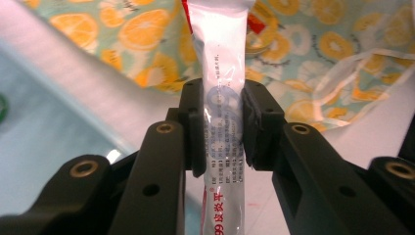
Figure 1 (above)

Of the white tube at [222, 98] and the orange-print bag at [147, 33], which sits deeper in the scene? The orange-print bag.
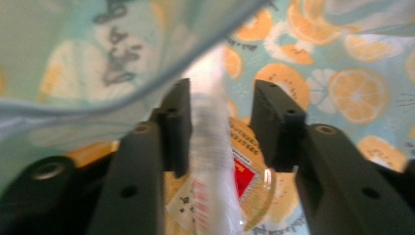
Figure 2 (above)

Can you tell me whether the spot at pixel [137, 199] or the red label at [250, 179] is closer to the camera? The spot at pixel [137, 199].
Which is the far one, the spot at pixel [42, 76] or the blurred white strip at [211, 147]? The spot at pixel [42, 76].
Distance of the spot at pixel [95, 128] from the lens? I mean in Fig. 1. 8.0 inches.
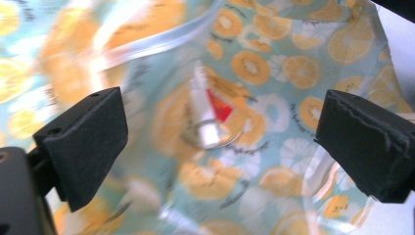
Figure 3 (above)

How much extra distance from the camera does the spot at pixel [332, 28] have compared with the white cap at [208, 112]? 3.1 inches.
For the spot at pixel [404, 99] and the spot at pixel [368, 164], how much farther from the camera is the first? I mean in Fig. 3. 7.0 inches.
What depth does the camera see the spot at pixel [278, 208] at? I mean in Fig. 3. 5.7 inches.
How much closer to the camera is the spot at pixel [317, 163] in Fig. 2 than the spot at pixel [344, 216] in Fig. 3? 5.0 inches.
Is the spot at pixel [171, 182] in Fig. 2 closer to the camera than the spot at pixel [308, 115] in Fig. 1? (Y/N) Y.
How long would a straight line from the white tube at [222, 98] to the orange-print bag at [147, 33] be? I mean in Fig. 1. 5.4 inches.
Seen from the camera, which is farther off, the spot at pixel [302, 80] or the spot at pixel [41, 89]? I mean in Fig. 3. The spot at pixel [302, 80].
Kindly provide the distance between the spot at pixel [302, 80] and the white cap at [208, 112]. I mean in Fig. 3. 6.1 inches.
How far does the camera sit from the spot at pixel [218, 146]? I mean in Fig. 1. 3.8 inches.
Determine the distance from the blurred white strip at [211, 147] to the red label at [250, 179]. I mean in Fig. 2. 1.4 inches.
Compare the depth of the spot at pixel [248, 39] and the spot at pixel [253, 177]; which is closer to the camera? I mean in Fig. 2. The spot at pixel [253, 177].
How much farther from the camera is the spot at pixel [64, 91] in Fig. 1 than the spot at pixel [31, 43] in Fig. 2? 2.1 inches.
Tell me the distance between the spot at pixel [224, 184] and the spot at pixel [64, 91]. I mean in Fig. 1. 7.5 inches.
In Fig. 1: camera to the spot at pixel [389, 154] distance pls 10.2 inches.
